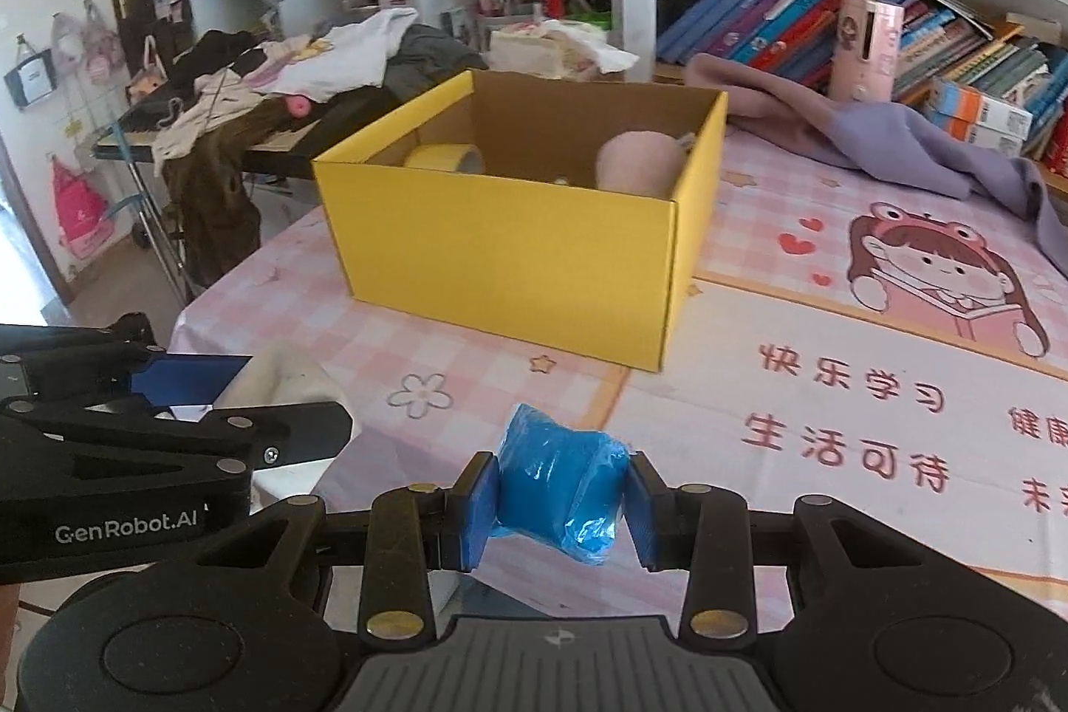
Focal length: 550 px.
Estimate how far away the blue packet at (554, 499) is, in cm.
13.6
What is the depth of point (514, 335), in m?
0.361
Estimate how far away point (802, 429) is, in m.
0.298
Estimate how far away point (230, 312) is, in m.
0.403
